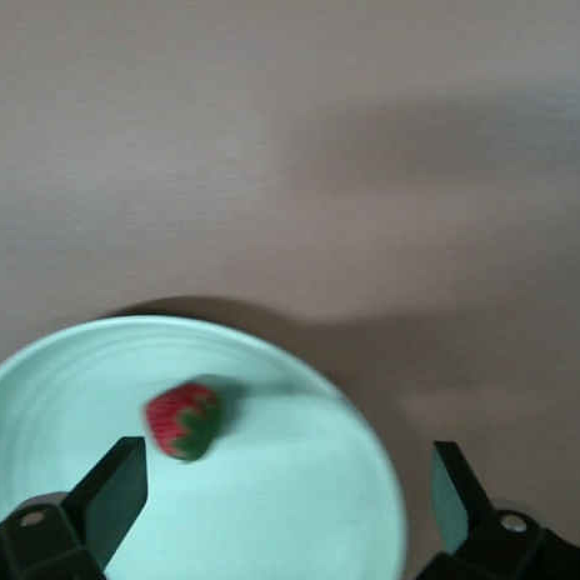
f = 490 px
<question>If the gripper closed right now aiming at the red strawberry at <184, 416>, on which side of the gripper, from the camera's view, would the red strawberry at <184, 416> be left behind, right or left?</question>
<answer>Left</answer>
<question>Suppose the image is mirrored across its horizontal midline. Is the red strawberry at <184, 416> then right or left of centre?</question>
<answer>Left</answer>
